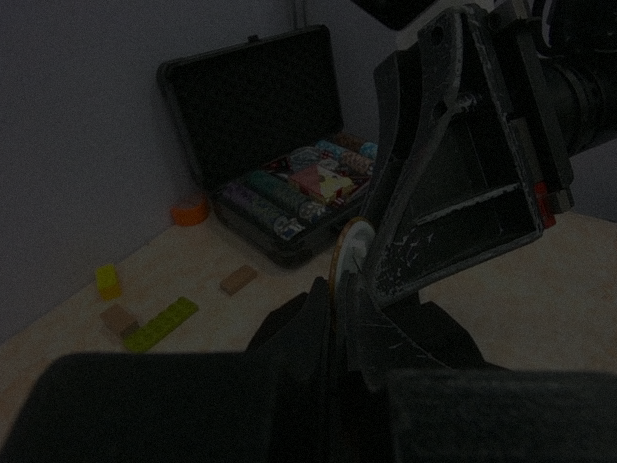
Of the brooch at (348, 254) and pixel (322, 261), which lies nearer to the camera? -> The brooch at (348, 254)
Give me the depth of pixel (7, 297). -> 22.4 inches
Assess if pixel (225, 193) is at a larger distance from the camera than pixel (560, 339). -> Yes
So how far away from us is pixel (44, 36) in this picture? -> 20.4 inches
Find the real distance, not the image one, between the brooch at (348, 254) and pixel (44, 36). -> 21.6 inches
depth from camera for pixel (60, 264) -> 24.1 inches
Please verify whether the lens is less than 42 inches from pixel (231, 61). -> Yes
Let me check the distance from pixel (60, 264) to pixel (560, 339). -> 26.6 inches
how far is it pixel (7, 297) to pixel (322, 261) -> 16.5 inches
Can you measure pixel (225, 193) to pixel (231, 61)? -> 8.4 inches
